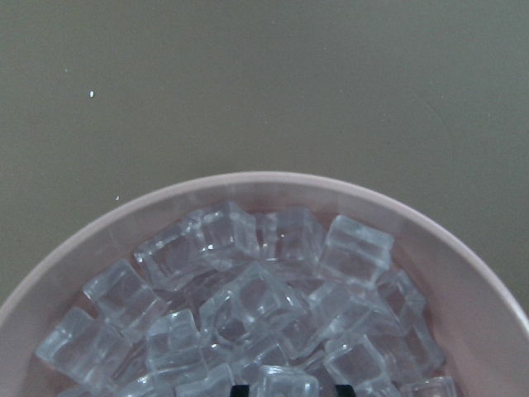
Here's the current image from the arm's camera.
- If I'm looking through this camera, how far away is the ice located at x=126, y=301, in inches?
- Close to 6.1 inches.
